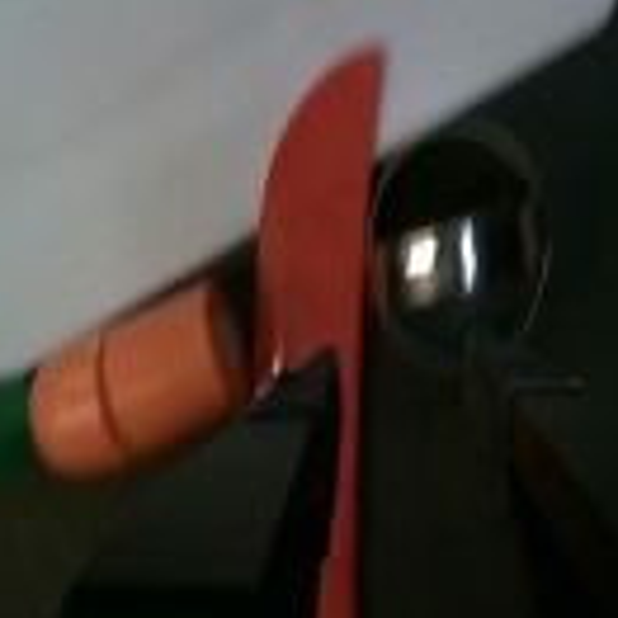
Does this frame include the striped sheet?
No
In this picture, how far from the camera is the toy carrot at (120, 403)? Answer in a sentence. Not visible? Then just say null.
The toy carrot at (120, 403) sits 27 cm from the camera.
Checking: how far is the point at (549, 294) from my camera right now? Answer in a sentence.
The image puts the point at (549, 294) at a depth of 26 cm.
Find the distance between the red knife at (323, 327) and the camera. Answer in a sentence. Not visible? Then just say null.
The distance from the camera to the red knife at (323, 327) comes out to 27 cm.
